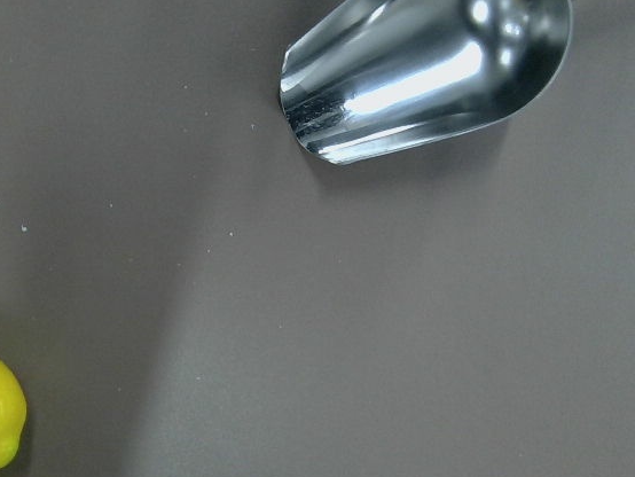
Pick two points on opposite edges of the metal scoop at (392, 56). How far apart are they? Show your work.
True size ≈ 15.2 cm
Edges: (280, 85), (572, 12)
Apparent size = √((572 - 280)² + (85 - 12)²) = 301 px
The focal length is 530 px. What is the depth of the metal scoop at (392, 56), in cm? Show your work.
Depth = focal length × true size / apparent size = 530 × 15.2 / 301 = 26.8 cm
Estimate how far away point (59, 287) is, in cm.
30.8
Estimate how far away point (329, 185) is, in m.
0.308
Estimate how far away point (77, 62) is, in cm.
30.2
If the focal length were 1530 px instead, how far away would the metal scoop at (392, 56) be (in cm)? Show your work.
Depth = focal length × true size / apparent size = 1530 × 15.2 / 301 = 77.3 cm
